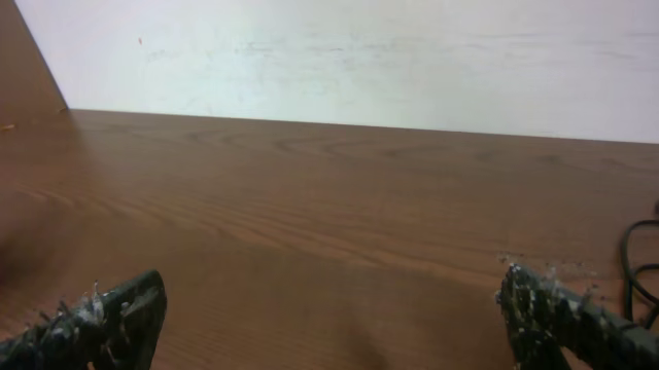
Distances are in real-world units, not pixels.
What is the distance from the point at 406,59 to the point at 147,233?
45.8cm

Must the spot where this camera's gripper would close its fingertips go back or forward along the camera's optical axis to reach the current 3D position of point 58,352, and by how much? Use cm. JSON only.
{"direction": "back", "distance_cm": 3.4}

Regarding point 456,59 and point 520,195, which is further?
point 456,59

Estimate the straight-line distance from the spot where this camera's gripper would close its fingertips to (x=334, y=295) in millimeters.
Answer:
216

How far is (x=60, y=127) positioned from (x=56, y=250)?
532 millimetres

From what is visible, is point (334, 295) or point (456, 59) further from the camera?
point (456, 59)

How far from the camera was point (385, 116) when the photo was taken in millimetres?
605

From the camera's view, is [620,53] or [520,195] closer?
[520,195]

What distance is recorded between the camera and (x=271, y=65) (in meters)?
0.63

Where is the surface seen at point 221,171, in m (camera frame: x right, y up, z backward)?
(-0.162, 0.019, -0.519)

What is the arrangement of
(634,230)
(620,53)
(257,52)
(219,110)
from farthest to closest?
1. (219,110)
2. (257,52)
3. (620,53)
4. (634,230)

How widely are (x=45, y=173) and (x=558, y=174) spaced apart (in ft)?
2.61

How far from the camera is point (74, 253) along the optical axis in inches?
14.94

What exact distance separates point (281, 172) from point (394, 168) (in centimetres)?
16.6

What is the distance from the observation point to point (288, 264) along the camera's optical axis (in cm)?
33.8

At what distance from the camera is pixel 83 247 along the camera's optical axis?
0.39 metres

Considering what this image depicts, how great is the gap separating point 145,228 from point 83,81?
2.171 feet

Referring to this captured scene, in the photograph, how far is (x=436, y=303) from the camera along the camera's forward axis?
0.28 metres

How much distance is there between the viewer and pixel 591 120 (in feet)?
1.63

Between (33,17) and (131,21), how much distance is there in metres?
0.32

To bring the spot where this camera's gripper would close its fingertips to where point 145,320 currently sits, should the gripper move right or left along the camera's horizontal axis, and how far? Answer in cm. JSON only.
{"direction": "left", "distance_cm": 4.6}

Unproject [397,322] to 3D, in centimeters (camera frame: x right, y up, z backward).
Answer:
(5.8, -11.4, -27.2)

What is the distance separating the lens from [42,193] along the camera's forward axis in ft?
1.66

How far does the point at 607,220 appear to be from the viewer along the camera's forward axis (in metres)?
0.35

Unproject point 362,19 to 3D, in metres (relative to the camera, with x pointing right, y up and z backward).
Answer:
(0.059, 0.266, -0.536)

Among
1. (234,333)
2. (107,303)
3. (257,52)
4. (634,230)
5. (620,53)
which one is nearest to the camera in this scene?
(107,303)

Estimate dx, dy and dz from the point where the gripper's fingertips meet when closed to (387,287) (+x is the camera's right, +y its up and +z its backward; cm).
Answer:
(5.6, -5.9, -20.8)
